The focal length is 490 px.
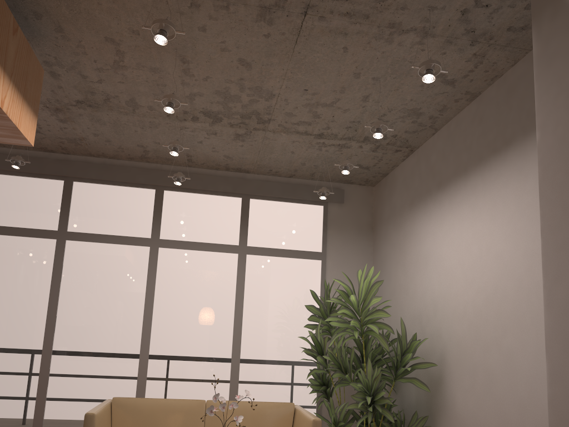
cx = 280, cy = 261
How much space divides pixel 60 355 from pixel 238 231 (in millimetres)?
2395

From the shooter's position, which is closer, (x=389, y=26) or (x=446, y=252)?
(x=389, y=26)

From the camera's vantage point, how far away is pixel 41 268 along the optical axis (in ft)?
17.8

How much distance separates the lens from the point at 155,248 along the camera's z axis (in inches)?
223

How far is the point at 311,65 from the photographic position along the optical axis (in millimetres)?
3634

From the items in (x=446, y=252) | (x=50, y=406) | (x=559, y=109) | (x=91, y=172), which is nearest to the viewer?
(x=559, y=109)

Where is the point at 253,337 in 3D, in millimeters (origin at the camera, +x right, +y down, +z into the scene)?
(-324, 883, 5696)

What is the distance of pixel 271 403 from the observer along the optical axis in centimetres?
444

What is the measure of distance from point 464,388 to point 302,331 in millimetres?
2308

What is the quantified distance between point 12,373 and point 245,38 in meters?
4.20

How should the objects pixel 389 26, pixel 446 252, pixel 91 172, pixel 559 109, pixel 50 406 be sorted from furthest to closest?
1. pixel 91 172
2. pixel 50 406
3. pixel 446 252
4. pixel 389 26
5. pixel 559 109

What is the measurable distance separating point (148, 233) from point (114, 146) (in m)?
1.03

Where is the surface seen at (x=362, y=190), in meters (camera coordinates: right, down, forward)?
(1.03, -0.90, 6.22)

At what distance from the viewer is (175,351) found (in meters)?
5.53

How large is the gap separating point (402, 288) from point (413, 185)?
42.3 inches

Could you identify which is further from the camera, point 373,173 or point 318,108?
point 373,173

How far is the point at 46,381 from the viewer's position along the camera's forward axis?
524 cm

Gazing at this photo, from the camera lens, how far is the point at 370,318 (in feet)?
13.8

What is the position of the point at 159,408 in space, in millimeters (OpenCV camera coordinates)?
(-1047, 1270, 4234)

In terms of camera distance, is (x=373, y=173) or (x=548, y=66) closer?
(x=548, y=66)

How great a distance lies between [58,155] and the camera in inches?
223

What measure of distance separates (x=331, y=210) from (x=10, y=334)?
3.90 m

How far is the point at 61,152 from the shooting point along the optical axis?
5623 mm
